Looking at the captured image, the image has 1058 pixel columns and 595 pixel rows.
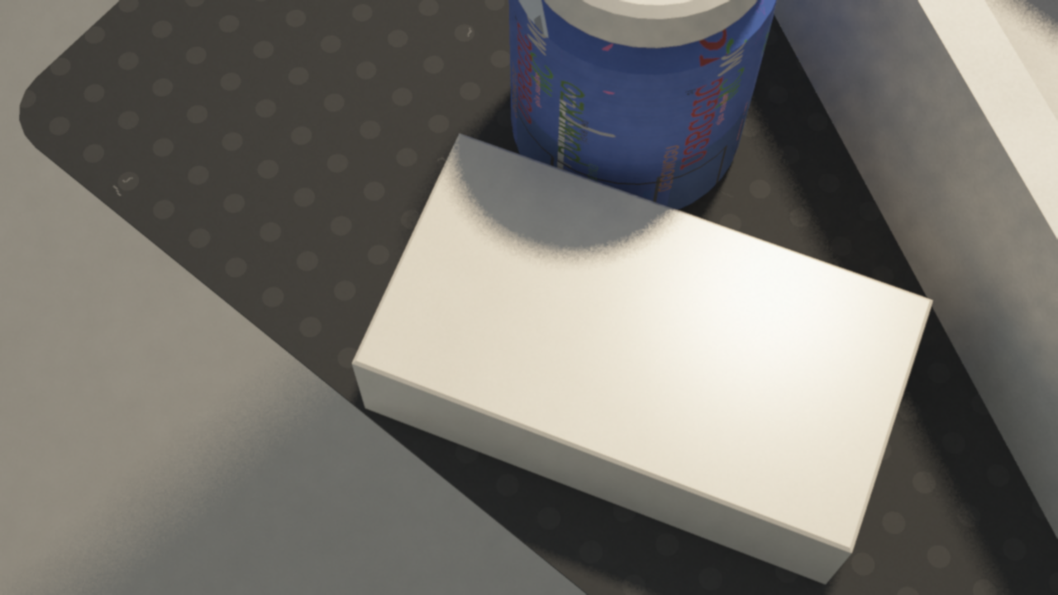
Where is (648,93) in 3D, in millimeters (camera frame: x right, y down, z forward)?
(26, -44, 339)

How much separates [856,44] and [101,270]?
108.7 centimetres

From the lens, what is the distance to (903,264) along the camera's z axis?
399 mm

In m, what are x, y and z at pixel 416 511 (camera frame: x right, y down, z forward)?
(-0.093, 0.176, 1.286)

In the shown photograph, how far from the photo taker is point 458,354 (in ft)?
1.161

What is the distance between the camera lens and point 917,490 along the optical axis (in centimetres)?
37.7

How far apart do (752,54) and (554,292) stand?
0.229 feet

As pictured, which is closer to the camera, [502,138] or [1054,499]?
[1054,499]

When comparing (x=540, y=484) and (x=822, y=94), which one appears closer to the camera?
(x=540, y=484)

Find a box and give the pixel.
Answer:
(644,357)

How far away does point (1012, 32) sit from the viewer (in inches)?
16.62

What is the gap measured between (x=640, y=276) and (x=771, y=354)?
1.37 inches

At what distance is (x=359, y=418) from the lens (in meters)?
1.316

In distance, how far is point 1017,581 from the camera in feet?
1.208

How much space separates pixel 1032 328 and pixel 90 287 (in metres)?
1.130

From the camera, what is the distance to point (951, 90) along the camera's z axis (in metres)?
0.342

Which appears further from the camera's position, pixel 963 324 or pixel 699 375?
pixel 963 324

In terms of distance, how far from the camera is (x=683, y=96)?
342mm
